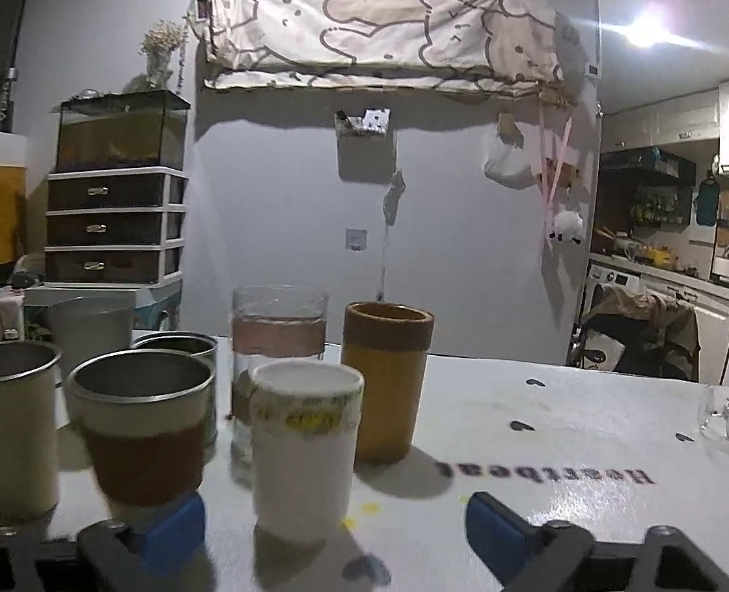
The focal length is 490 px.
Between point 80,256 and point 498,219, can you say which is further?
point 498,219

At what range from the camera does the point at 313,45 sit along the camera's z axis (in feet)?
3.855

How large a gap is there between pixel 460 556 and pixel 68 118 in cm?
129.0

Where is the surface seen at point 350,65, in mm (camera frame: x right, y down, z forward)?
(-28, -614, 1183)

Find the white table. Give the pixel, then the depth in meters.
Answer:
[565,432], 0.483 meters

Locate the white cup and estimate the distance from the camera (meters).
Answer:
[306, 451], 0.251 meters

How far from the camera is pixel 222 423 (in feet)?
1.386

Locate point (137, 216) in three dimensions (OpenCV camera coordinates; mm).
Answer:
(-529, -207, 1056)

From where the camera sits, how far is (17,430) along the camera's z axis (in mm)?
225

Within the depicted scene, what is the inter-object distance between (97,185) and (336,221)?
62.4 cm

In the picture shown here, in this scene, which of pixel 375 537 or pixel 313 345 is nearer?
pixel 375 537

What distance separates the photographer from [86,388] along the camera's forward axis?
0.246m

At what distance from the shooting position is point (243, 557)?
0.815 feet

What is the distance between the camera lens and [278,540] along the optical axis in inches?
10.62

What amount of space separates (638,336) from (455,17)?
1.061 meters

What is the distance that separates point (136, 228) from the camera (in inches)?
41.75

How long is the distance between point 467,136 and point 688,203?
2.372 metres

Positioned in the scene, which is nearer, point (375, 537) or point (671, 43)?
point (375, 537)

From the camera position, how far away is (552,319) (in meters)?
1.355
